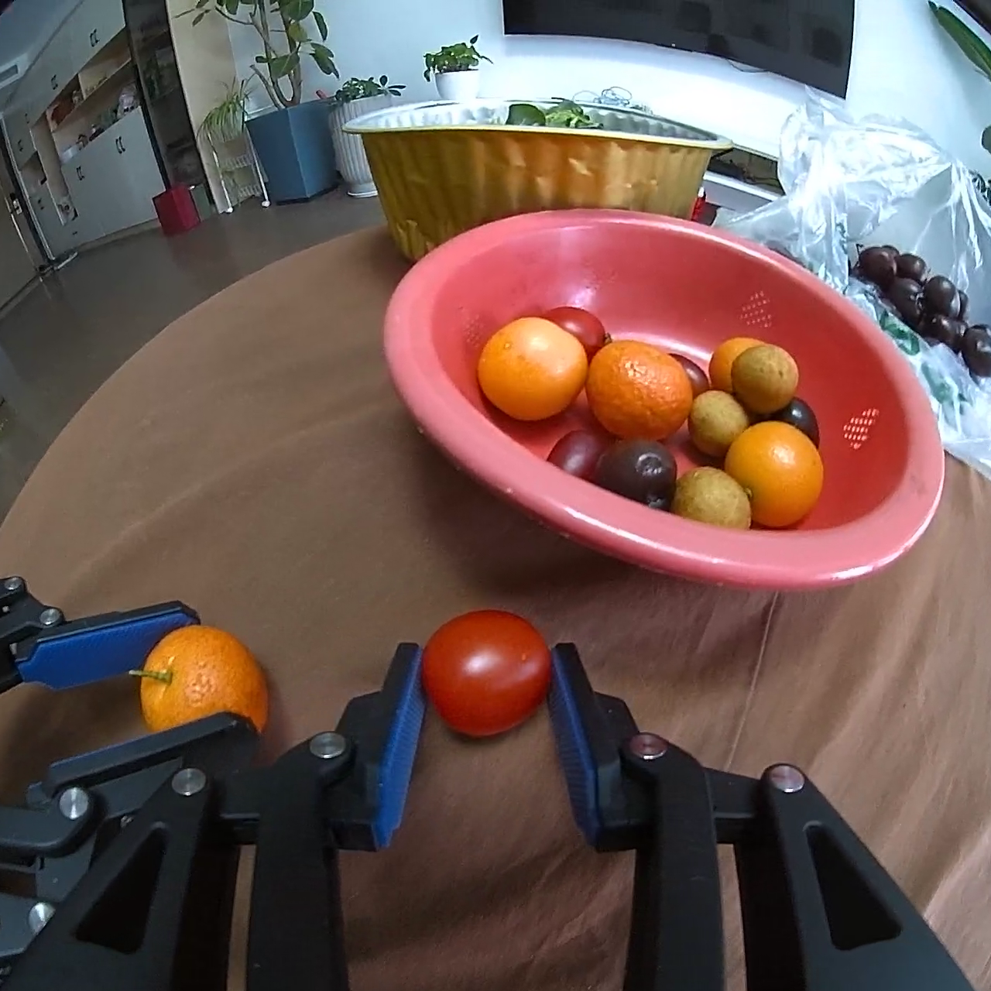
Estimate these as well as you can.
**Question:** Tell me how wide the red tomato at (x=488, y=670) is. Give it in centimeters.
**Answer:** 3.1 cm

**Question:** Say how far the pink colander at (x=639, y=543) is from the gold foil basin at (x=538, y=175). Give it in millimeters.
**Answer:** 189 mm

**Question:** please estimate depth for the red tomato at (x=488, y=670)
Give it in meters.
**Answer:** 0.104 m

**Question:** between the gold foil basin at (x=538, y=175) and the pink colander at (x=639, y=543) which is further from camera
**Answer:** The gold foil basin

